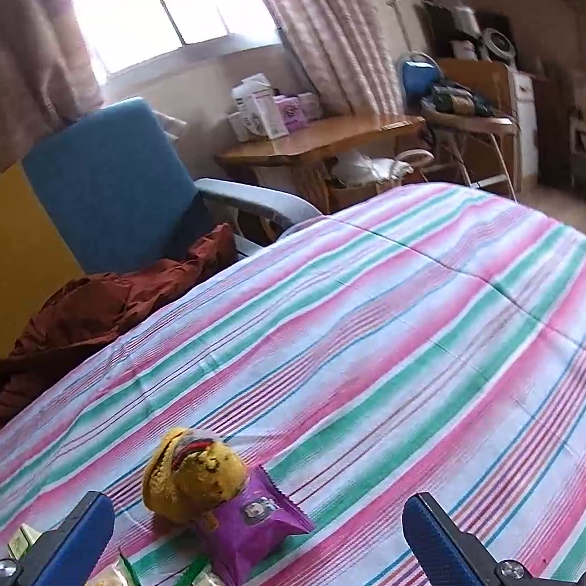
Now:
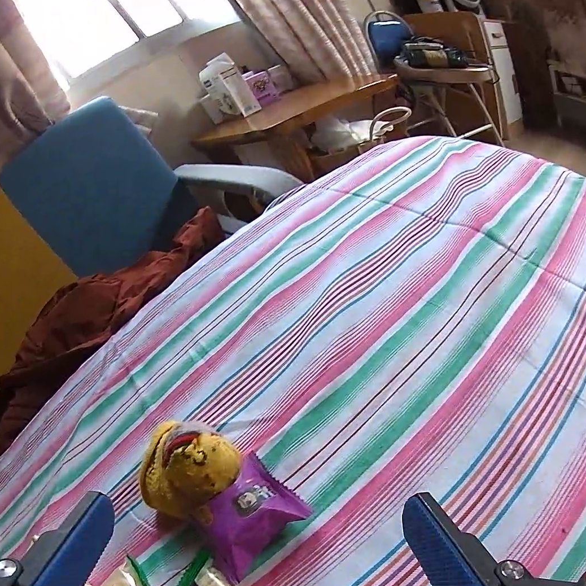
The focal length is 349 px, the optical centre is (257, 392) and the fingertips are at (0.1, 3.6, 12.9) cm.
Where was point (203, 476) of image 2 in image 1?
[213, 483]
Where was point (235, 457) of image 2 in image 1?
[242, 468]
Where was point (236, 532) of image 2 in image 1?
[242, 539]
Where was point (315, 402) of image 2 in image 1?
[323, 425]
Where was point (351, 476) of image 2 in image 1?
[352, 497]
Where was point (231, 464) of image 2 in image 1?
[239, 475]
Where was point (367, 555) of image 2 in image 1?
[362, 571]
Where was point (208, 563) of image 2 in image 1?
[207, 568]
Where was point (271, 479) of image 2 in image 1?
[277, 492]
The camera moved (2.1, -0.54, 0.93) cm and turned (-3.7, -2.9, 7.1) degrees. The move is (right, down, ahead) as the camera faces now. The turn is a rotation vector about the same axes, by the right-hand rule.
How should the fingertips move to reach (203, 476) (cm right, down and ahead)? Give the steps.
In image 1: (213, 483)
Lens distortion: small
Without the rotation = (213, 483) rotated by (3.7, 2.9, -7.1) degrees = (241, 463)
Shift in x = 241 − 203 = 38 px
Pixels from centre = 241 − 257 = -16 px
Depth = (focal length × move right − pixels from centre × move ahead) / shift = (349 × 2.1 − (-16) × 0.93) / 38 = (732.9 − (-14.88)) / 38 = 747.78 / 38 = 19.7 cm
Right of the camera ≈ -3.1 cm
Down from the camera ≈ 4.9 cm
From the fingertips = (right, down, depth) − fingertips = (-3.1, 4.9, 19.7) − (0.1, 3.6, 12.9) = (-3.2, 1.3, 6.8) cm
Between the fingers? no
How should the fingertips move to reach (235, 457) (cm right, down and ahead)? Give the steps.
In image 1: (242, 468)
Lens distortion: small
Without the rotation = (242, 468) rotated by (3.7, 2.9, -7.1) degrees = (268, 445)
Shift in x = 268 − 235 = 33 px
Pixels from centre = 268 − 257 = 11 px
Depth = (focal length × move right − pixels from centre × move ahead) / shift = (349 × 2.1 − 11 × 0.93) / 33 = (732.9 − 10.23) / 33 = 722.67 / 33 = 21.9 cm
Right of the camera = (x − centre x) × depth / focal length = (235 − 257) × 21.9 / 349 = -1.4 cm
Down from the camera = (y − centre y) × depth / focal length = (457 − 392) × 21.9 / 349 = 4.1 cm
From the fingertips = (right, down, depth) − fingertips = (-1.4, 4.1, 21.9) − (0.1, 3.6, 12.9) = (-1.5, 0.5, 9.0) cm
Between the fingers? no
